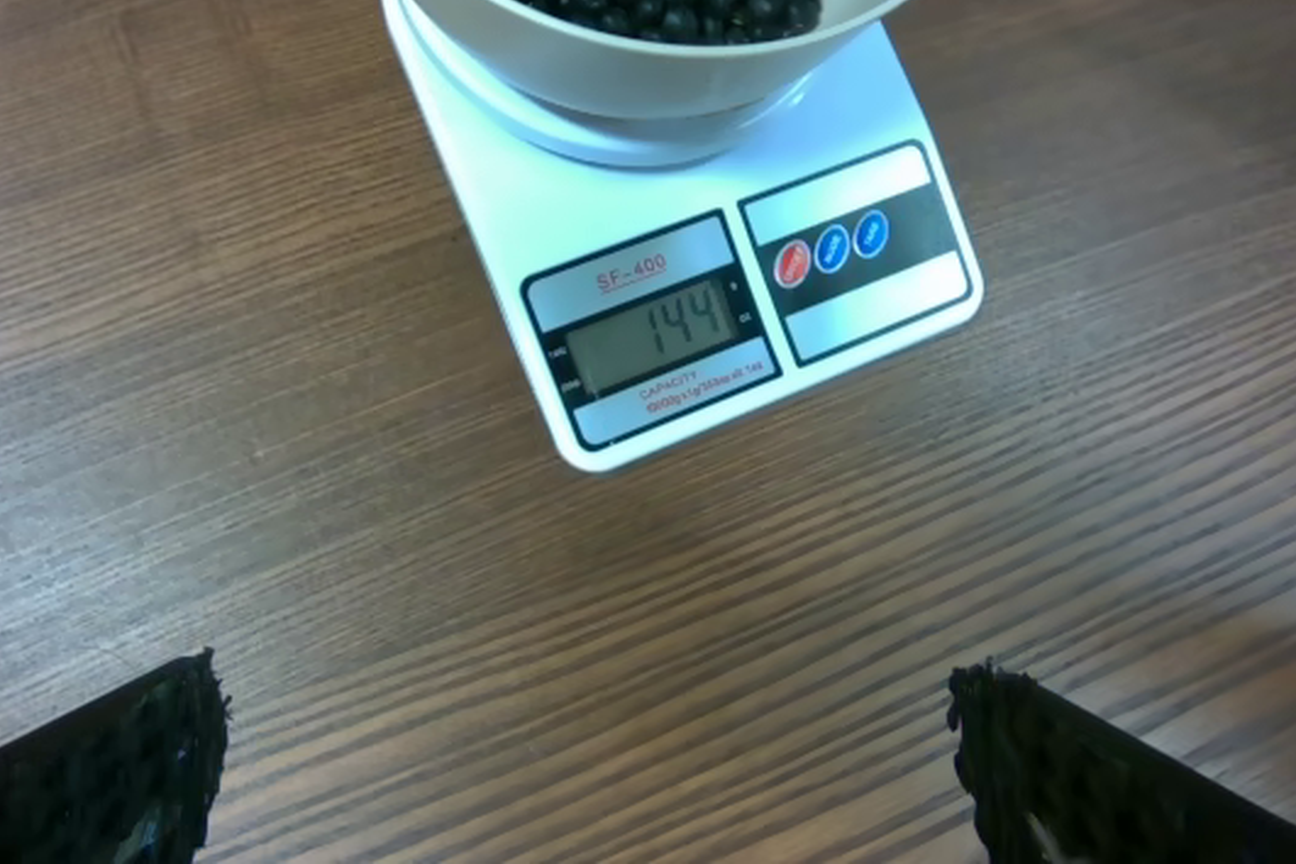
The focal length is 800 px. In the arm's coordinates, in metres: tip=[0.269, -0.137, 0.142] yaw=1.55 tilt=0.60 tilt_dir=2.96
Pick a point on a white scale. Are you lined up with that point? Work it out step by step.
White scale: pixel (713, 279)
Going straight down, the gripper lands at: (551, 600)
Offset right in the image ~ 0.047 m
Offset up in the image ~ 0.098 m
Image right, in the arm's axes = (cos(yaw), sin(yaw)) = (cos(1.55), sin(1.55)) = (0.021, 1.000)
Image up, in the arm's axes = (-sin(yaw), cos(yaw)) = (-1.000, 0.021)
Move = offset right * image right + offset up * image up = 0.047 * (0.021, 1.000) + 0.098 * (-1.000, 0.021) = (-0.097, 0.049) m
Goal = tip + move = (0.269, -0.137) + (-0.097, 0.049) = (0.172, -0.088) m
Distance to move = sqrt((-0.097)**2 + 0.049**2) = 0.109 m
Lined up (within 0.02 m)? 0.109 >= 0.02, so no
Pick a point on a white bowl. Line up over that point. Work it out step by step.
White bowl: pixel (604, 74)
Going straight down, the gripper lands at: (551, 600)
Offset right in the image ~ 0.006 m
Offset up in the image ~ 0.120 m
Image right, in the arm's axes = (cos(yaw), sin(yaw)) = (cos(1.55), sin(1.55)) = (0.021, 1.000)
Image up, in the arm's axes = (-sin(yaw), cos(yaw)) = (-1.000, 0.021)
Move = offset right * image right + offset up * image up = 0.006 * (0.021, 1.000) + 0.120 * (-1.000, 0.021) = (-0.120, 0.009) m
Goal = tip + move = (0.269, -0.137) + (-0.120, 0.009) = (0.149, -0.128) m
Distance to move = sqrt((-0.120)**2 + 0.009**2) = 0.120 m
Lined up already (within 0.02 m)? 0.120 >= 0.02, so no
